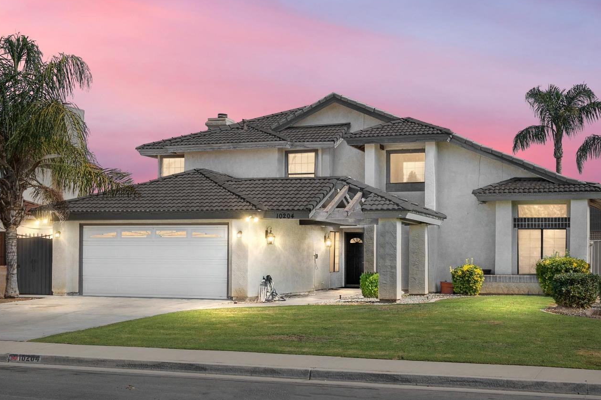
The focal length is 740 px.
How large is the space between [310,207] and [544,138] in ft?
80.6

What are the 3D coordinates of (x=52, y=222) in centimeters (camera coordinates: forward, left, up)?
(2631, 874, -79)

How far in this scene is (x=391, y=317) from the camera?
18.3 metres

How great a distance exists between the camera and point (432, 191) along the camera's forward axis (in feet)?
92.5

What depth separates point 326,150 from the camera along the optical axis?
1213 inches

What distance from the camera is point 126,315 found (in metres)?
20.1

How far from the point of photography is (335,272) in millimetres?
31461

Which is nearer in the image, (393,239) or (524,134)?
(393,239)

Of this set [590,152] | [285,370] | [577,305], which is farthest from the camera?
[590,152]

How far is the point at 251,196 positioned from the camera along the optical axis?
25.4 metres

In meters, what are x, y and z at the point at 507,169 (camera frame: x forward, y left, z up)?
(28.10, -7.85, 1.16)

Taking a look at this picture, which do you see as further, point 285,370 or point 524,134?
point 524,134

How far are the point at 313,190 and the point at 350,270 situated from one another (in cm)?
800

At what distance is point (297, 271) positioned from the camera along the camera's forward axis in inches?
1085

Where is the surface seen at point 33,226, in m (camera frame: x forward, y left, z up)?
(30.88, 11.00, -1.09)

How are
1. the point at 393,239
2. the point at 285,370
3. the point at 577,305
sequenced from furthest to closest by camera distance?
the point at 393,239
the point at 577,305
the point at 285,370

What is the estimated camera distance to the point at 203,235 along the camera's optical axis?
25000 millimetres

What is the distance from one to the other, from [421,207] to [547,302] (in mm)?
5480

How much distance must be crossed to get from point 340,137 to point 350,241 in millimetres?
4708

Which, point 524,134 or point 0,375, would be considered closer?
point 0,375

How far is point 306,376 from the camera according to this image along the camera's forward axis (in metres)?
11.8

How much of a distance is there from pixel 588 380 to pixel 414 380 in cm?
249

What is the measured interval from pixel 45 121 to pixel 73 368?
11.8m
